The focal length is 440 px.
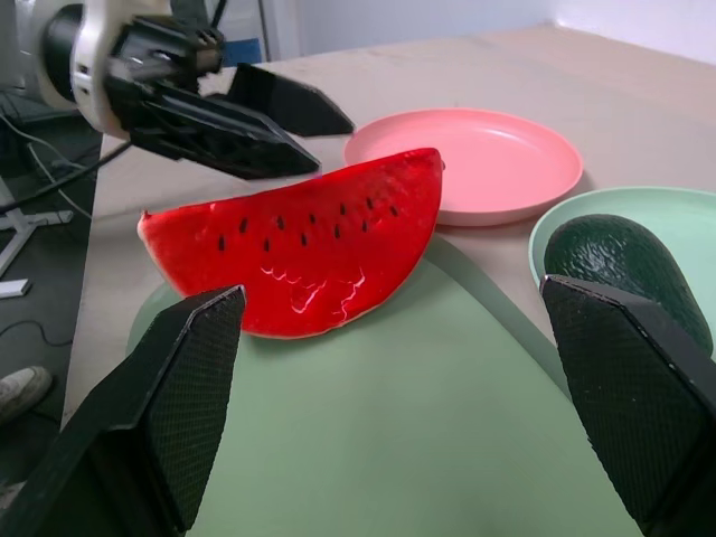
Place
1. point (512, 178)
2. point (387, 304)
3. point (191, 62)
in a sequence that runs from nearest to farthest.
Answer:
point (191, 62)
point (387, 304)
point (512, 178)

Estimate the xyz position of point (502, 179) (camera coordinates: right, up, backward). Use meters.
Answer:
(0.122, 0.071, -0.355)

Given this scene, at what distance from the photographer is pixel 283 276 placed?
217 millimetres

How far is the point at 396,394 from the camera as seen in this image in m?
0.212

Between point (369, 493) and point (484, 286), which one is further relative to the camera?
point (484, 286)

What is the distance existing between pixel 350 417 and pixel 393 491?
0.127 feet

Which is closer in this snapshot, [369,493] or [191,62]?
[369,493]

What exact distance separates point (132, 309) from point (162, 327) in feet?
0.735

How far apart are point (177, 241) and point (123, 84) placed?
0.067 metres

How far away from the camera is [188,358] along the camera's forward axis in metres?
0.069

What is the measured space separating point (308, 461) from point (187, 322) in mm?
138

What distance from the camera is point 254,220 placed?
0.207 m

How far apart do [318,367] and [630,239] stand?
0.172 m

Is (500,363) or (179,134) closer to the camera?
(179,134)

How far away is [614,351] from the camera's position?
0.074 meters

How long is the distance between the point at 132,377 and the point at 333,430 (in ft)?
0.494

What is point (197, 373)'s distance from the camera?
7.3cm

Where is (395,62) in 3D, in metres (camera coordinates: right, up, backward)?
(0.068, 0.317, -0.678)

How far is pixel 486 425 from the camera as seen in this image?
7.70 inches

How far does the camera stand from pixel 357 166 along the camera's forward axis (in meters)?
0.224

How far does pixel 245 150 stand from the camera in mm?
178

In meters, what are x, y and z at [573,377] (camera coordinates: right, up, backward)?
(0.045, -0.022, -0.088)

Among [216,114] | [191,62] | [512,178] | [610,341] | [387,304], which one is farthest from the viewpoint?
[512,178]
